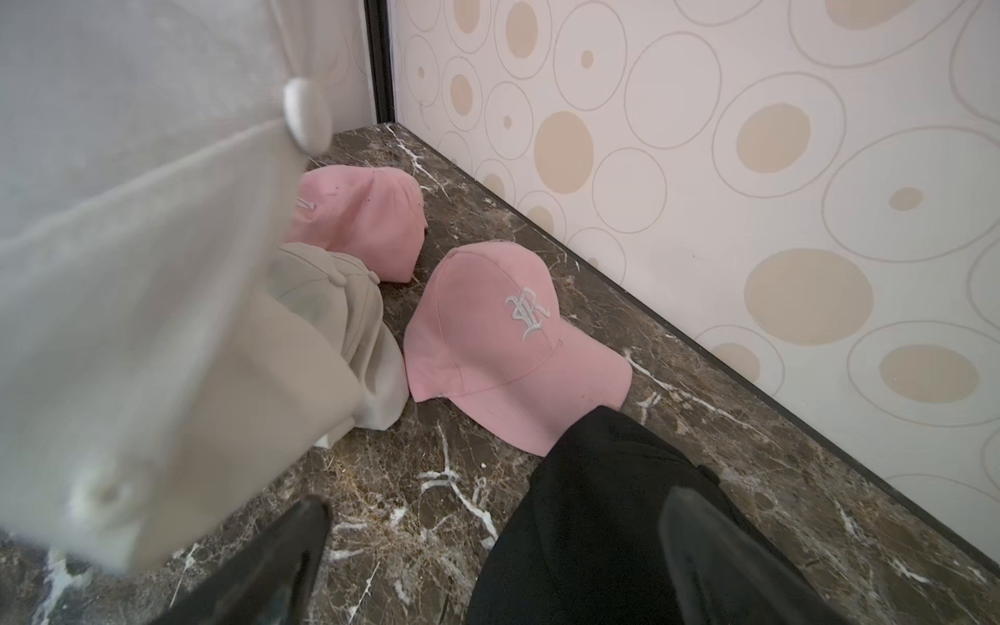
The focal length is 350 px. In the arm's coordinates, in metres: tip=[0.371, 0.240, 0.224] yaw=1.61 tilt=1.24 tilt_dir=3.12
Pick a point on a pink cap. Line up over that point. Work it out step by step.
Pink cap: at (495, 352)
Going straight down, the gripper lands at: (451, 609)
Error right in the image: about 0.020 m
Error up in the image: about 0.167 m
Image right, in the arm's axes = (cos(yaw), sin(yaw)) = (cos(1.61), sin(1.61)) = (-0.039, 0.999)
Image up, in the arm's axes = (-sin(yaw), cos(yaw)) = (-0.999, -0.039)
Move = error right * image right + error up * image up = 0.020 * (-0.039, 0.999) + 0.167 * (-0.999, -0.039) = (-0.168, 0.013) m
New position = tip + move = (0.371, 0.240) + (-0.168, 0.013) = (0.203, 0.253) m
Distance to move = sqrt((-0.168)^2 + 0.013^2) = 0.169 m
Lined up before moving (within 0.02 m)? 0.169 >= 0.02, so no
